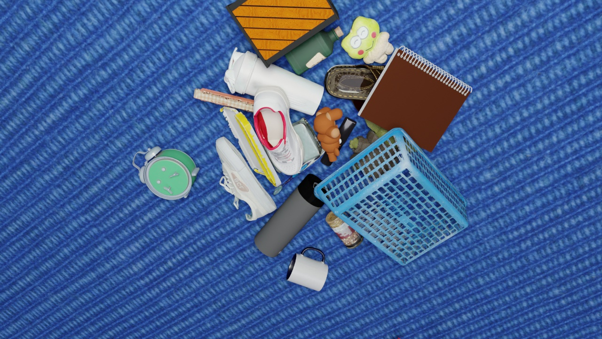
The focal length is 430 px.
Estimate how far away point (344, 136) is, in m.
1.071
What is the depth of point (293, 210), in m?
1.101
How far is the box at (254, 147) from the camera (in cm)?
102.8
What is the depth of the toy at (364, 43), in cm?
95.6
